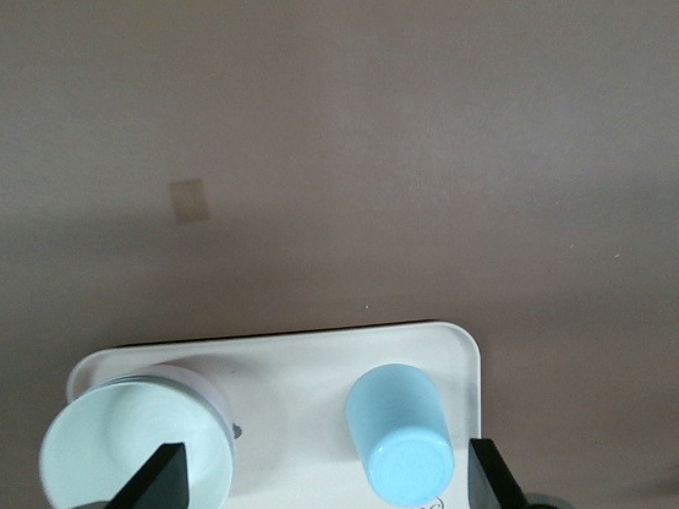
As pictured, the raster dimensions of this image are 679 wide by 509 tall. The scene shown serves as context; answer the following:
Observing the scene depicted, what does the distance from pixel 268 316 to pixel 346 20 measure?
219 mm

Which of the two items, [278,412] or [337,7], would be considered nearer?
[337,7]

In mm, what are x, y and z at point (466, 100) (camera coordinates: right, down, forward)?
(93, -111, 343)

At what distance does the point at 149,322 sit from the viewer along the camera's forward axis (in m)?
0.36

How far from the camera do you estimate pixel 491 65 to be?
0.34 meters

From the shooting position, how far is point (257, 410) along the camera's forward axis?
36.9cm

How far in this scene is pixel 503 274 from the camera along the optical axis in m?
0.36

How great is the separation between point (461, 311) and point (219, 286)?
186 mm

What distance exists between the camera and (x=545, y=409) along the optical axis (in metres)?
0.38

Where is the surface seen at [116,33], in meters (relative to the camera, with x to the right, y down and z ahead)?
(-0.148, -0.147, 0.326)

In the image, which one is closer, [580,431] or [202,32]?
[202,32]

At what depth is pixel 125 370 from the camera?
356mm

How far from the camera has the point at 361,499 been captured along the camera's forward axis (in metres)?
0.39

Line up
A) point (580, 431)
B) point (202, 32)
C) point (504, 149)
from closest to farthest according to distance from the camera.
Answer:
point (202, 32) < point (504, 149) < point (580, 431)

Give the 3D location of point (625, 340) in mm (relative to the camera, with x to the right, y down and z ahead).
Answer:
(237, 71, 379)

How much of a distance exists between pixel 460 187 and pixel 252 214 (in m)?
0.15

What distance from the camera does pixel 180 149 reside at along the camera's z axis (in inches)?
13.34

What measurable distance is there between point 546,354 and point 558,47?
23.5 centimetres

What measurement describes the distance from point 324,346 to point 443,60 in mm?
228

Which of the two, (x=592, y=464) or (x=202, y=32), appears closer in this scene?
(x=202, y=32)

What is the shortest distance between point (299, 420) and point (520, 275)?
0.684 feet

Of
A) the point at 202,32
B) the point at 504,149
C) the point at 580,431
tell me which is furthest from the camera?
the point at 580,431

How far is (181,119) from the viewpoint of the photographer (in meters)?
0.34
